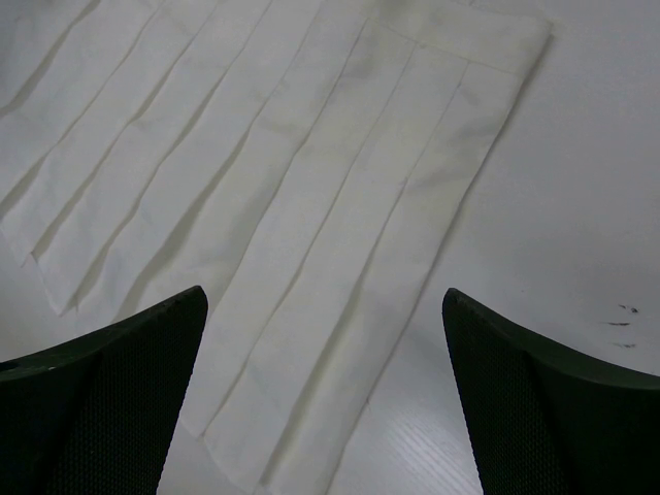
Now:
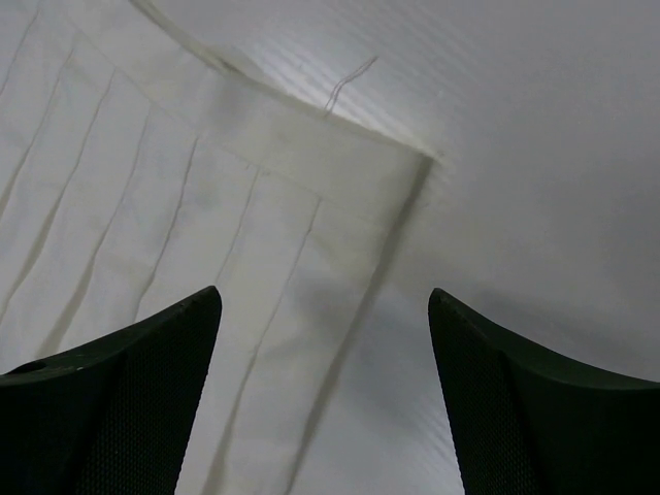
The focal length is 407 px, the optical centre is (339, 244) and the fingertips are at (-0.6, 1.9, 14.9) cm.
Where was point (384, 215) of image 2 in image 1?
[521, 69]
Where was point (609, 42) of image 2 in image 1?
out of view
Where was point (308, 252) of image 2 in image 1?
[457, 102]
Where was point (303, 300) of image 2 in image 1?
[448, 141]
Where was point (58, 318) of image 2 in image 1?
[209, 180]
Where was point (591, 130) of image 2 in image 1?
out of view
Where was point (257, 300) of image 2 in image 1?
[407, 144]
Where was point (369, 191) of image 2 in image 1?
[510, 52]
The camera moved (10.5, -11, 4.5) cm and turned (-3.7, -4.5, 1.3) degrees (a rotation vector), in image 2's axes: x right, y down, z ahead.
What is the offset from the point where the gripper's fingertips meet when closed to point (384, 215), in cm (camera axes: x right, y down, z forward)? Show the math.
In image 1: (521, 69)
Lens distortion: small
Corrected for the turn = (521, 69) rotated by (3.7, 4.5, -1.3) degrees = (563, 24)
Parallax in y = 24 - 215 = -191 px
Pixels from centre = 24 - 244 = -220 px
Depth = (focal length * move down - pixels from centre * move ahead) / parallax = (407 * (-11) - (-220) * 4.5) / (-191) = (-4477 - (-990)) / (-191) = -3487 / (-191) = 18.3 cm
Right of the camera = (x - centre x) * depth / focal length = (384 - 339) * 18.3 / 407 = 2.0 cm
Down from the camera = (y - centre y) * depth / focal length = (215 - 244) * 18.3 / 407 = -1.3 cm
Offset = (right, down, depth) - fingertips = (2.0, -1.3, 18.3) - (-0.6, 1.9, 14.9) = (2.6, -3.2, 3.4) cm
Between the fingers? no
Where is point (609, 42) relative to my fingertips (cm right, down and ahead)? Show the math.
In image 1: out of view, so can't triangulate
Depth: about 14.6 cm
Right of the camera: about 9.9 cm
Down from the camera: about -7.4 cm
Offset = (right, down, depth) - fingertips = (9.9, -7.4, 14.6) - (-0.6, 1.9, 14.9) = (10.5, -9.3, -0.3) cm
Between the fingers? no
